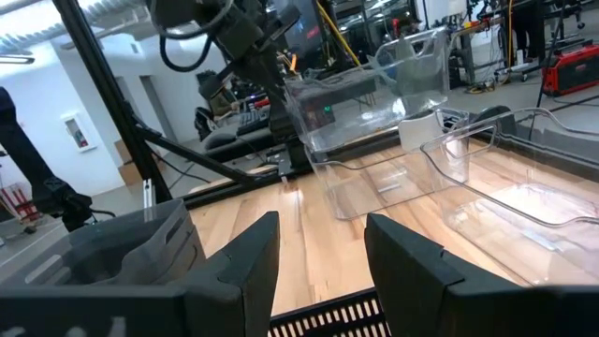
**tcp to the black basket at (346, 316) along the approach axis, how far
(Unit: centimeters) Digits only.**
10.5

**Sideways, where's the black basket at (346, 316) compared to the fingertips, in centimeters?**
right: 3.2

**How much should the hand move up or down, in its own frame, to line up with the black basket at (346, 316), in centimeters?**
down: 15.6

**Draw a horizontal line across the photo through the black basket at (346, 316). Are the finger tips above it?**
yes

